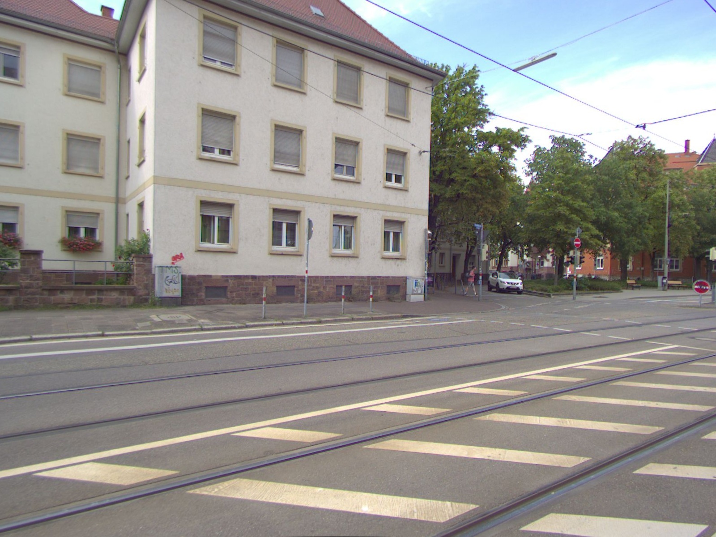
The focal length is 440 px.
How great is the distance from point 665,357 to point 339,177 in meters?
12.9

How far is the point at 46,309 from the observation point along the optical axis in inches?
444

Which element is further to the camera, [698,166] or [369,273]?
[698,166]

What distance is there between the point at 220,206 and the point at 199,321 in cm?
538

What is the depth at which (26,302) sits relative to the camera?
11.9 meters

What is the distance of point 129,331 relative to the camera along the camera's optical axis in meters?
9.51

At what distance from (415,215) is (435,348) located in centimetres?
1314

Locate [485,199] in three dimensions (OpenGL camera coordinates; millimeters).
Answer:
(7498, 3912, -26442)

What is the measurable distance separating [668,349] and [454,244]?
50.7m

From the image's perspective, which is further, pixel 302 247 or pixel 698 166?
pixel 698 166

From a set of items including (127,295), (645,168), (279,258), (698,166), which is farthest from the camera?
(698,166)

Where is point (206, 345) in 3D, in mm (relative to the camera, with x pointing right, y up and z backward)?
(-2738, -1324, -7819)

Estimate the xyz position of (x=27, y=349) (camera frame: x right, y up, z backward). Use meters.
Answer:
(-5.32, -1.25, -6.88)

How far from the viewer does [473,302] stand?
2023 centimetres

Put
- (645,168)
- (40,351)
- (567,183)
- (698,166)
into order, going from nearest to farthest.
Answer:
(40,351)
(567,183)
(645,168)
(698,166)

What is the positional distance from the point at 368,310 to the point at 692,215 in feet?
173

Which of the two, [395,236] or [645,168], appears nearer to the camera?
[395,236]

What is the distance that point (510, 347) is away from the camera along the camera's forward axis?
8.44 metres

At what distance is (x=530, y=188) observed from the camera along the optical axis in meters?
38.2

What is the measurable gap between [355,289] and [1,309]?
38.9ft

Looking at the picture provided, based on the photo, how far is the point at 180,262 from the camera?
1443 cm

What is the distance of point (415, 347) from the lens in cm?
826

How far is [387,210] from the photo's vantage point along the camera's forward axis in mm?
19644
